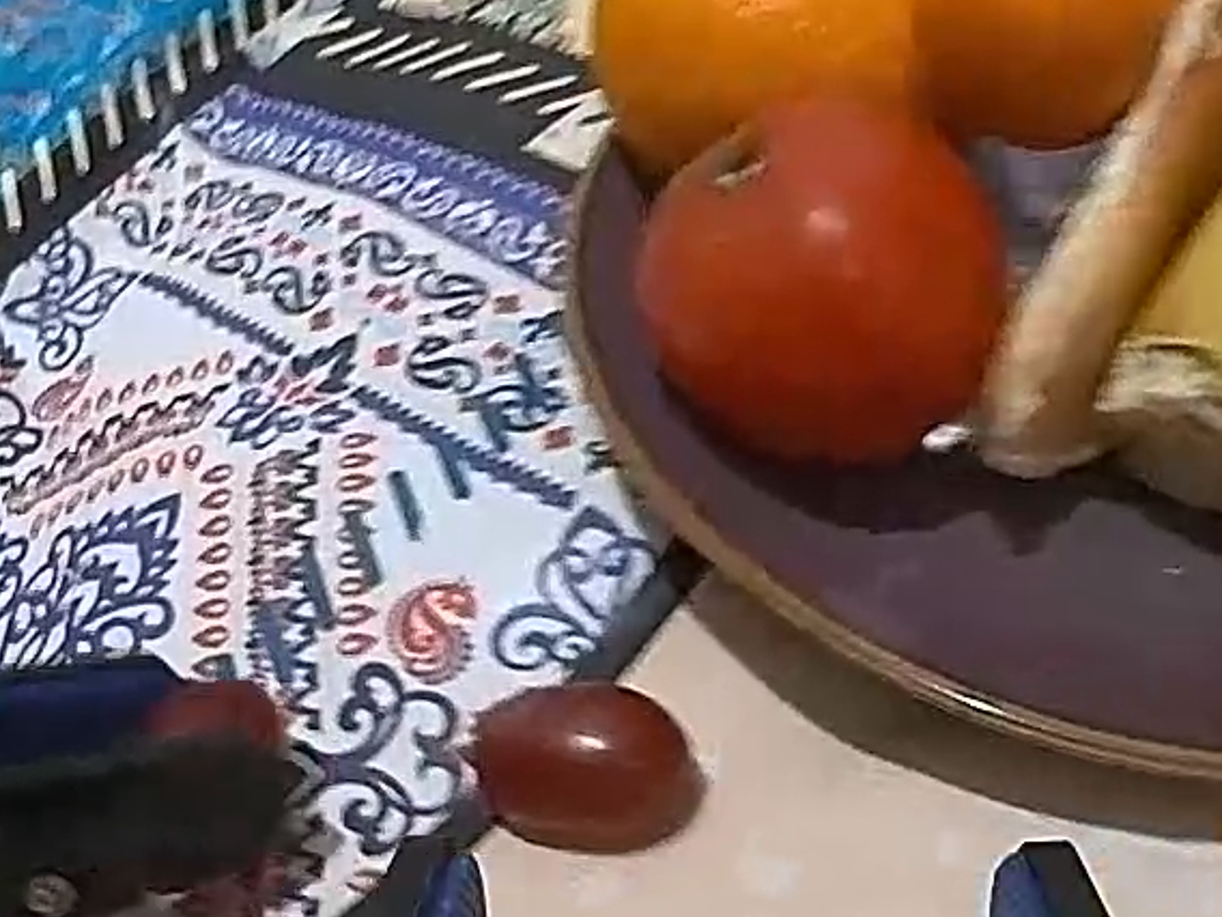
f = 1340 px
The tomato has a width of 0.047 m.
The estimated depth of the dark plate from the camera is 0.169 m.
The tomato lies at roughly 0.155 m from the camera.
